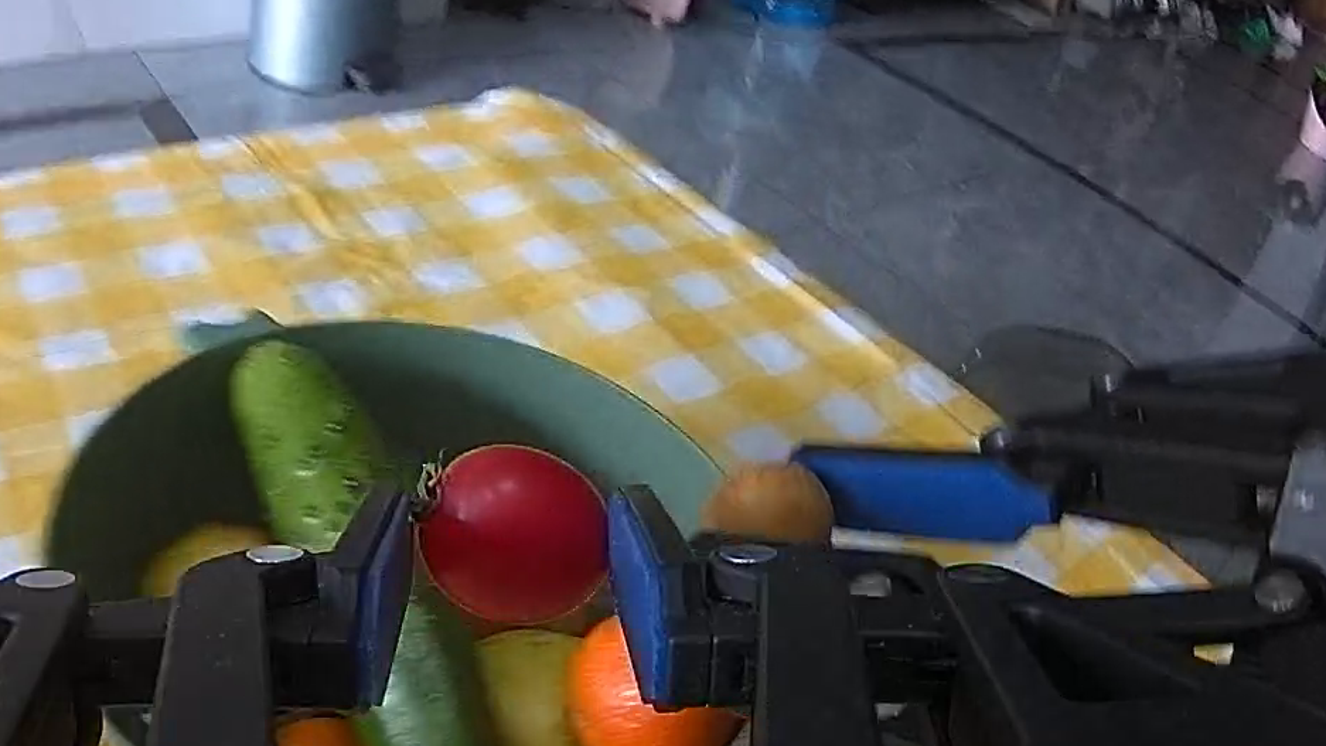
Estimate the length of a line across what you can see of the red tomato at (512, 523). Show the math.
True size ~ 2.8 cm
Opposite edges: (512, 445), (512, 624)
Size in the image = 624 - 445 = 179 px
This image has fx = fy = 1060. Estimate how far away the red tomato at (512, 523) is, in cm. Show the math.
Distance = focal length * true size / size in the image = 1060 * 2.8 / 179 = 16.6 cm
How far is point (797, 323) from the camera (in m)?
0.539
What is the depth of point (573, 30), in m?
2.152
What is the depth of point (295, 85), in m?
1.682
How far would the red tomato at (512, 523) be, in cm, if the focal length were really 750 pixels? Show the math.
Distance = focal length * true size / size in the image = 750 * 2.8 / 179 = 11.7 cm
